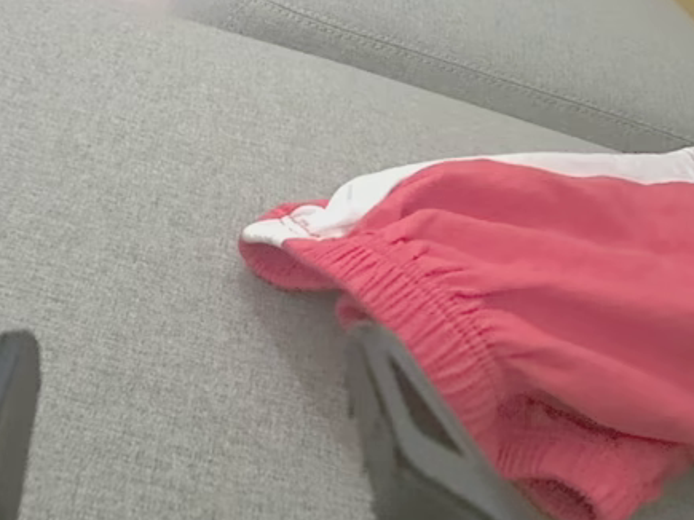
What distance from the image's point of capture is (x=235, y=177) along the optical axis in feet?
0.967

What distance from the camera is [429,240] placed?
224mm

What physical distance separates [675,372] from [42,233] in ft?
0.602

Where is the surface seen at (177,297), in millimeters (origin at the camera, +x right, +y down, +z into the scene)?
(-51, 11, 233)

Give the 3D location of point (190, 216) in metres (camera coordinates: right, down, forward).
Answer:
(-0.054, -0.015, 0.265)

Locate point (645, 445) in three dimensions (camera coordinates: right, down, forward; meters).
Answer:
(0.075, 0.048, 0.215)

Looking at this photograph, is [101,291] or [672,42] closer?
[101,291]

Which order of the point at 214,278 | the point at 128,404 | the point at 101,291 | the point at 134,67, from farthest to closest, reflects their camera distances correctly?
the point at 134,67 → the point at 214,278 → the point at 101,291 → the point at 128,404

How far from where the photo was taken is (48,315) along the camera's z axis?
0.209 m

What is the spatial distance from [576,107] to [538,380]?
49.7 centimetres

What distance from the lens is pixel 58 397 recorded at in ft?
0.624

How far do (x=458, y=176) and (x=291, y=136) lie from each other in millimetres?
109

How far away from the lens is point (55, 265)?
22.4 centimetres

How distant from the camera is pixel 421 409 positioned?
92mm

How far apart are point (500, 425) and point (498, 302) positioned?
31 mm

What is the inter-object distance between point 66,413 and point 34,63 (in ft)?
0.613

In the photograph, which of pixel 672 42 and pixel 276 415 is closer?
pixel 276 415

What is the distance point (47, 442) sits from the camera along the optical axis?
18.0cm

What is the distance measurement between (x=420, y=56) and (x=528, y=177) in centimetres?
36.9

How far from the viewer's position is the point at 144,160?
282 mm

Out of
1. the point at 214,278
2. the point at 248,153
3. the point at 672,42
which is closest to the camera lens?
the point at 214,278

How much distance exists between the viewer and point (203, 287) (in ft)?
0.790

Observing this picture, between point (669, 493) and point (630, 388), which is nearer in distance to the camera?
point (630, 388)
